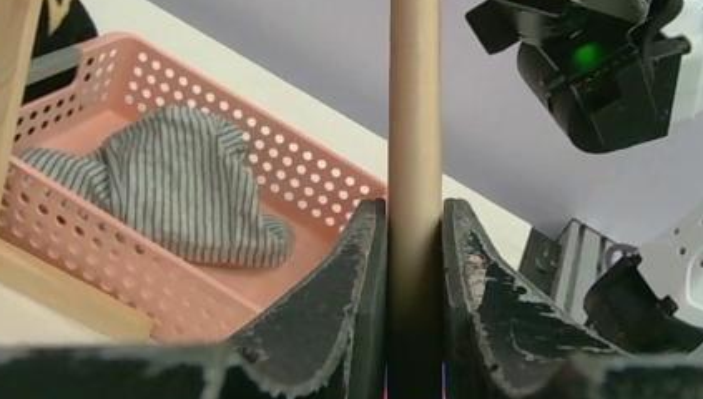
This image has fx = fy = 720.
the depth at the point at (4,83)? Round it. Reply in plain English. -> The depth of the point at (4,83) is 0.44 meters.
Along the viewing direction, how far away is the point at (411,70)? Round it. Reply in plain English. -> The point at (411,70) is at a depth of 0.14 meters.
Report the depth value at the point at (344,49). Round it. Reply in plain English. -> Measured from the camera, the point at (344,49) is 0.91 meters away.
Camera-to-point at (359,92) range? Round it. Reply in plain English. -> Measured from the camera, the point at (359,92) is 0.92 meters away.
Depth estimate for the point at (165,155), please. Round it. Reply in plain English. -> The depth of the point at (165,155) is 0.59 meters.
distance from camera to the point at (241,77)? Round it. Reply in plain English. -> Relative to the camera, the point at (241,77) sits at a depth of 0.85 meters.
